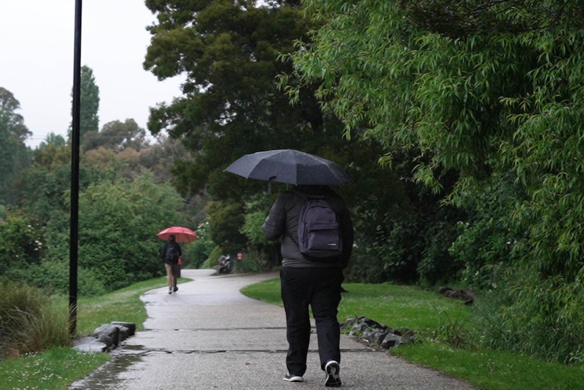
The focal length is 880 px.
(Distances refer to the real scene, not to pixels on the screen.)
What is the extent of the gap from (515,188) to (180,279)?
27382 millimetres

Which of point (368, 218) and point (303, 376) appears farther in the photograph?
point (368, 218)

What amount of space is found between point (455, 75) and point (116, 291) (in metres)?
27.6

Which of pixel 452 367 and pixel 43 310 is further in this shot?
pixel 43 310

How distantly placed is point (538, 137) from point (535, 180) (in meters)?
1.62

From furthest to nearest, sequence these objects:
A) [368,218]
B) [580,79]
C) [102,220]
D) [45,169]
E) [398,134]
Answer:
1. [45,169]
2. [102,220]
3. [368,218]
4. [398,134]
5. [580,79]

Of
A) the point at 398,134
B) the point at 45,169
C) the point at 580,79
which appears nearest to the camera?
the point at 580,79

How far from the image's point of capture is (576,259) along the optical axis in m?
10.3

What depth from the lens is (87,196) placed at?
141 feet

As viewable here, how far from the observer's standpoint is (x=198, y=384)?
8164 millimetres

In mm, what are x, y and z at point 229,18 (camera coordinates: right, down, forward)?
(-1599, -4495, 22406)

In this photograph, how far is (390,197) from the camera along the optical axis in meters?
23.2

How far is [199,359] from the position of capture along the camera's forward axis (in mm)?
10156

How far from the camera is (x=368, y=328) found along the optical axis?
1258 cm

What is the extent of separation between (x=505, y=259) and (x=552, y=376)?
12925 millimetres

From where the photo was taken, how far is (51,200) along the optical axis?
50.7 m

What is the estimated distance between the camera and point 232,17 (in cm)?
2241

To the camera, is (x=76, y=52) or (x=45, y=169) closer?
(x=76, y=52)

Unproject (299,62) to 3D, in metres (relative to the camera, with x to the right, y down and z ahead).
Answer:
(0.10, -1.78, 11.81)

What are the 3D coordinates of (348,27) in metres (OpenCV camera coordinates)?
(0.73, -2.15, 11.29)

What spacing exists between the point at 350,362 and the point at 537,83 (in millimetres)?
3571

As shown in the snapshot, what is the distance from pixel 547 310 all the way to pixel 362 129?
13.4 m

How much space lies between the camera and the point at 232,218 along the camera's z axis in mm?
48312
